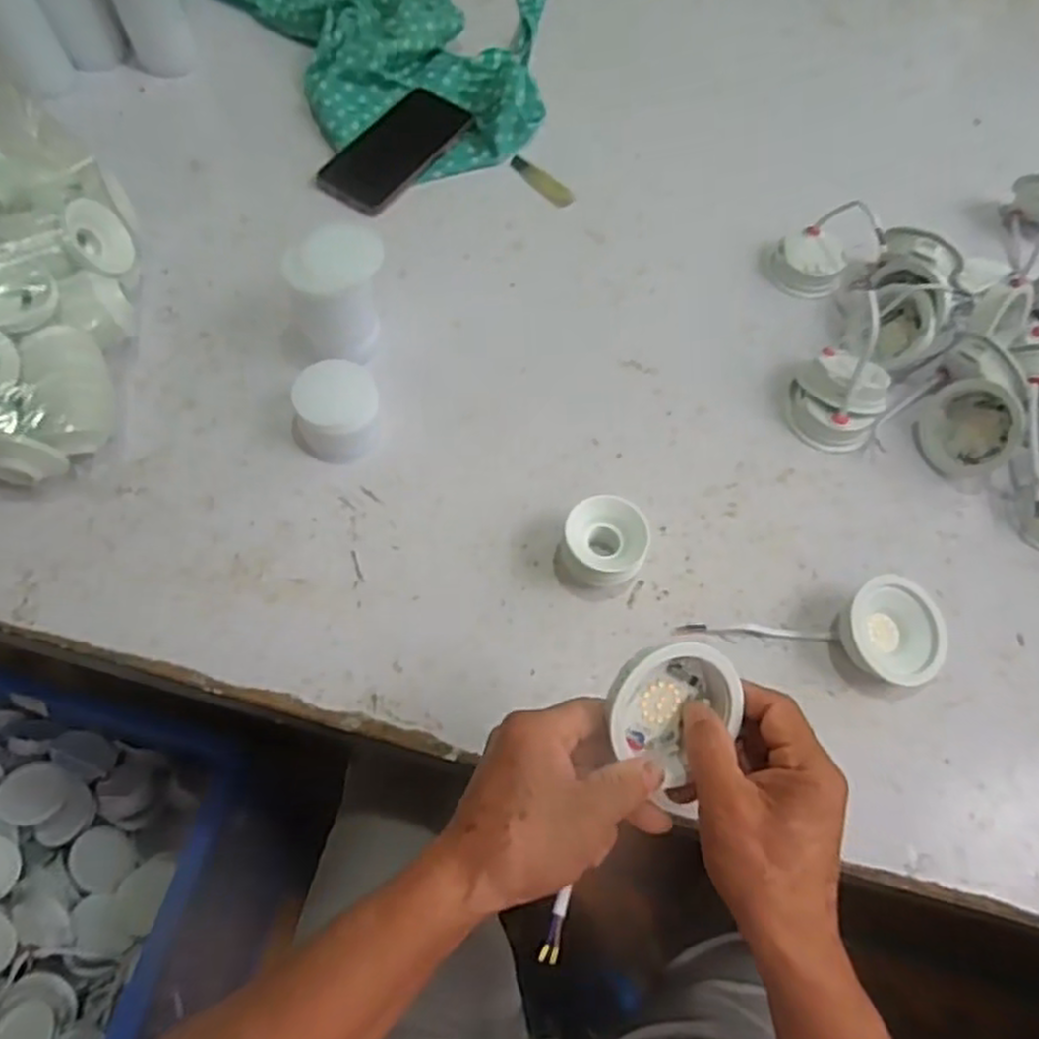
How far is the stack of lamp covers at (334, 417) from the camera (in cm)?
57.0
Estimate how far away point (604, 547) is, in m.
0.492
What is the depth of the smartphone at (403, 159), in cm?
72.8
